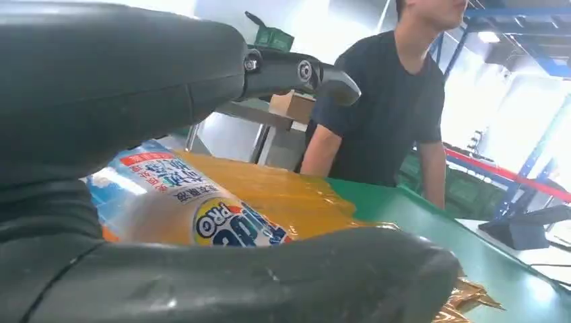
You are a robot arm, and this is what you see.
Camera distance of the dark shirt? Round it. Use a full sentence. The dark shirt has a depth from the camera of 17 inches.
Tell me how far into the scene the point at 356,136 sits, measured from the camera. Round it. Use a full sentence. The distance between the lens and the point at 356,136 is 17 inches.
